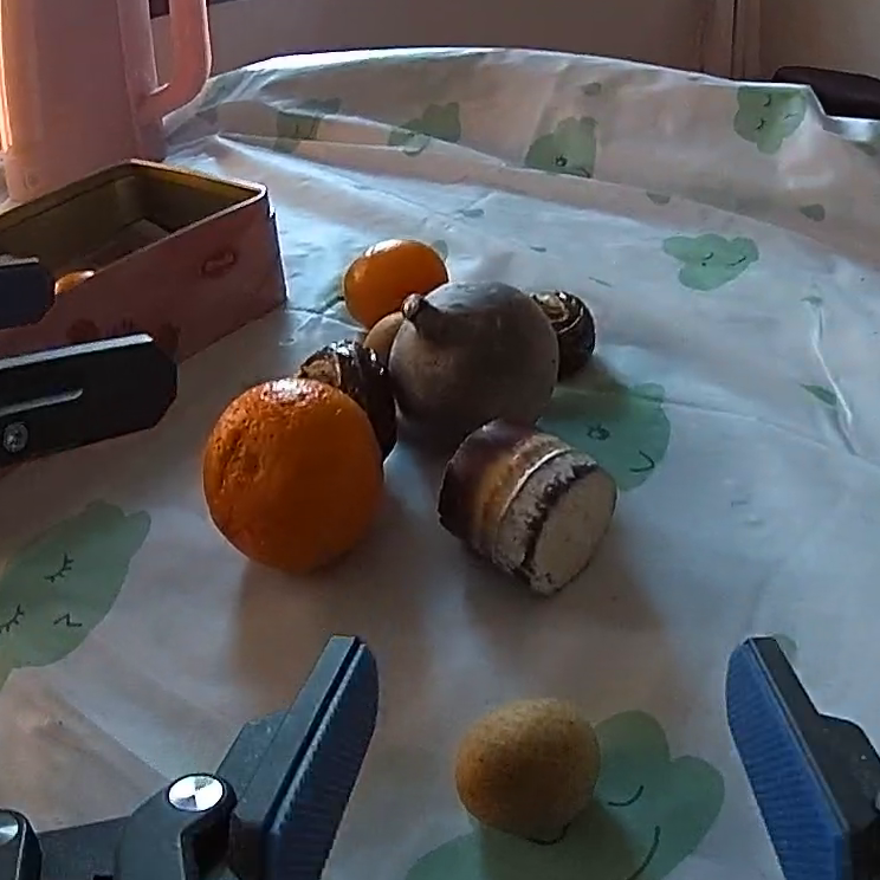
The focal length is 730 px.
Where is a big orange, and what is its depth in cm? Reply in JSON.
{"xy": [292, 471], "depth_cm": 15.3}
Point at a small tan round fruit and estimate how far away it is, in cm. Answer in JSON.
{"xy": [529, 767], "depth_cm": 11.7}
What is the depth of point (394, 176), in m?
0.389
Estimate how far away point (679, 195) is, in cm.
37.0
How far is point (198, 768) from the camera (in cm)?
13.0
